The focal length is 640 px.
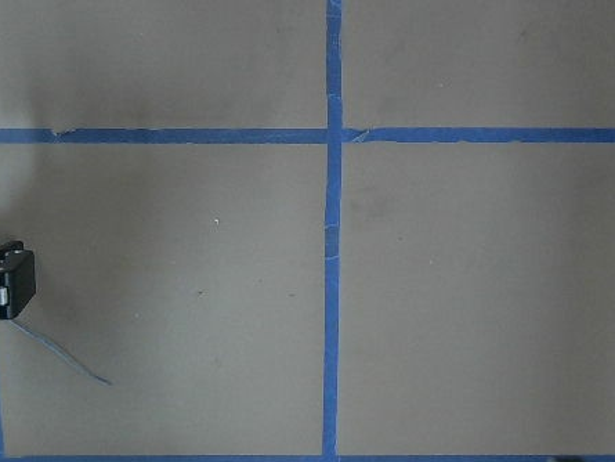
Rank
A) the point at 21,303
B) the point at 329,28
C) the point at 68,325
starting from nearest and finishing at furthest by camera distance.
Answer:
1. the point at 21,303
2. the point at 329,28
3. the point at 68,325

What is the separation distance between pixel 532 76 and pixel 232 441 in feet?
1.092

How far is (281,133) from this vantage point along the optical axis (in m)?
0.435

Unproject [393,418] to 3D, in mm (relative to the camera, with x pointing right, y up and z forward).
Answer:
(63, -138, 472)

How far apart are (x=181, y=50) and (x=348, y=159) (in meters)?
0.132

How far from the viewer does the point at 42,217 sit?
17.39 inches

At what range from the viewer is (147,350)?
1.509ft

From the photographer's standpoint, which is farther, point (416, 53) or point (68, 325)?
point (68, 325)

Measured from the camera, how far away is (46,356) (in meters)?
0.459

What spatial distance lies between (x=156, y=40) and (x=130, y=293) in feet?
0.570

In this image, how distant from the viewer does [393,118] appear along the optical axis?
1.425 feet

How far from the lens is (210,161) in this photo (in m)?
0.437

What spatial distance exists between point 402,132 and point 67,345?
11.04 inches

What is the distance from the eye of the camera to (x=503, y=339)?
46.3 centimetres

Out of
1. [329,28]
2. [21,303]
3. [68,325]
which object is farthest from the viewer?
[68,325]

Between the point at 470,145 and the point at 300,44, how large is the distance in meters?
0.133

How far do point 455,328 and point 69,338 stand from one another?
0.276 meters

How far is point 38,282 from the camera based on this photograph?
450mm

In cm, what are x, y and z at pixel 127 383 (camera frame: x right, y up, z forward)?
(-13.1, -11.1, 46.4)

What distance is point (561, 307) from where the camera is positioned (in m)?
0.460

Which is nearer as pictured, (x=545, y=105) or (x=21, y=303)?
(x=21, y=303)

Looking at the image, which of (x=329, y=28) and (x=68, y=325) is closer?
(x=329, y=28)

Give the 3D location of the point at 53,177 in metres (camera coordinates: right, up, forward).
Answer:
(-0.173, 0.036, 0.437)
